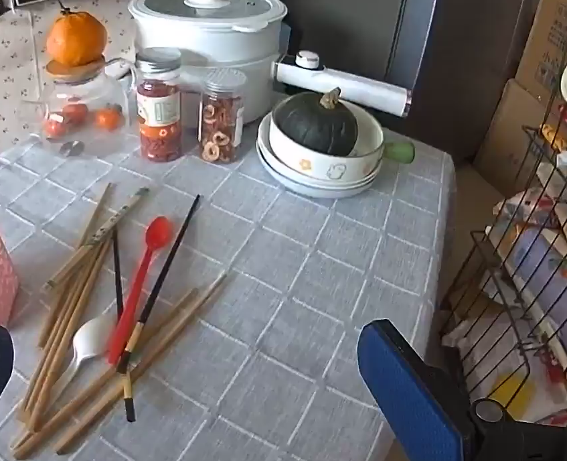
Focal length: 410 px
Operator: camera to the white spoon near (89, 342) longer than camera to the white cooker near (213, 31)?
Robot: nope
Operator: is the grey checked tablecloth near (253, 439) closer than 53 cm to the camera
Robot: yep
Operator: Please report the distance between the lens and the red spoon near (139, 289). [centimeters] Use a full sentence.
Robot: Along the camera's viewing axis, the red spoon near (139, 289) is 37.4 cm out.
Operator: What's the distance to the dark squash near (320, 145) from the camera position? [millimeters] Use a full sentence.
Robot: The depth of the dark squash near (320, 145) is 475 mm.
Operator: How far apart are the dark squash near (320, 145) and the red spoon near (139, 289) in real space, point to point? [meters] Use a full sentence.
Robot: The distance of the dark squash near (320, 145) from the red spoon near (139, 289) is about 0.259 m.
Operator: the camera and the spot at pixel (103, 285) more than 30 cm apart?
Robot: yep
